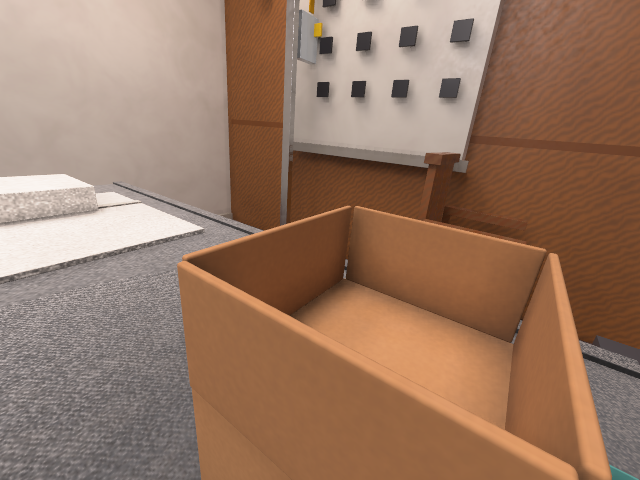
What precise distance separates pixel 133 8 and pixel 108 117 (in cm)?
82.1

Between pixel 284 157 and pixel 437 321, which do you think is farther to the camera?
pixel 284 157

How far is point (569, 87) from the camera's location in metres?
1.483

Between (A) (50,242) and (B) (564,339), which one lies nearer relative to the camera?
(B) (564,339)

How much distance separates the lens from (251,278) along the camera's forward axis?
0.690ft

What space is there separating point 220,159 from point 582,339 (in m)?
3.301

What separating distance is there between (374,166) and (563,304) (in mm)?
2163

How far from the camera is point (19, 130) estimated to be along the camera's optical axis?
1822 mm

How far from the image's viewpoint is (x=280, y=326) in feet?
0.382

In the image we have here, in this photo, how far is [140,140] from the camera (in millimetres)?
2395

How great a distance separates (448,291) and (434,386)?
9.9cm

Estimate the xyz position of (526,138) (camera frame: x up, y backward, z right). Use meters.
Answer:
(0.580, -1.634, 1.179)

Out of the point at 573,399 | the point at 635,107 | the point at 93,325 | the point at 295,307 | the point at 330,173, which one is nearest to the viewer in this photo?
the point at 573,399

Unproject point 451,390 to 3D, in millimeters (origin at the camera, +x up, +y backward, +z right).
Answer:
(-106, -201, 92)

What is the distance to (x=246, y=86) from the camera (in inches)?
108.39

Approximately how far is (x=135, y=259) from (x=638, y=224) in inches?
87.14

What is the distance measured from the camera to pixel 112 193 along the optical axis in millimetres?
1200

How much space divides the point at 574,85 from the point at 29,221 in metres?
2.364

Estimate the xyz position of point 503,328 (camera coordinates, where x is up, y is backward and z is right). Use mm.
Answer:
(-79, -254, 163)

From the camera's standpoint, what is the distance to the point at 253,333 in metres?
0.129

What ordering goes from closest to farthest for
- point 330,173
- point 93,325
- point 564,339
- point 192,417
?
point 564,339 → point 192,417 → point 93,325 → point 330,173

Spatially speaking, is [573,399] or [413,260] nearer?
[573,399]

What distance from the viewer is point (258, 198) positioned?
3.038 m
